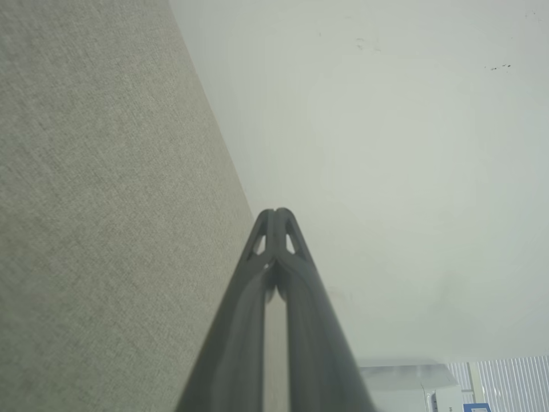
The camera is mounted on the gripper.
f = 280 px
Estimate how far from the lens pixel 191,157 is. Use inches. 12.2
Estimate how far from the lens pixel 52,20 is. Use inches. 6.6
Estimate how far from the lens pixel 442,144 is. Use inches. 23.7
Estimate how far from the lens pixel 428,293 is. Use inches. 35.4
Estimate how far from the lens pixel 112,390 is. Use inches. 7.0
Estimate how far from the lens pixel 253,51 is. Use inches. 20.5
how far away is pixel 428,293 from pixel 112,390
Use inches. 37.5
